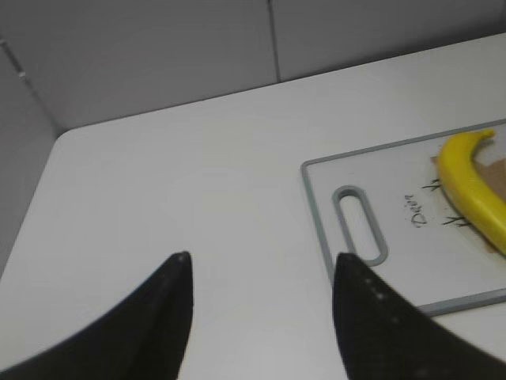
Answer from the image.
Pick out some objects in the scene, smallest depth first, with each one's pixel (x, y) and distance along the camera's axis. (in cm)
1. white cutting board: [439, 268], 39.1 cm
2. yellow banana: [469, 193], 40.4 cm

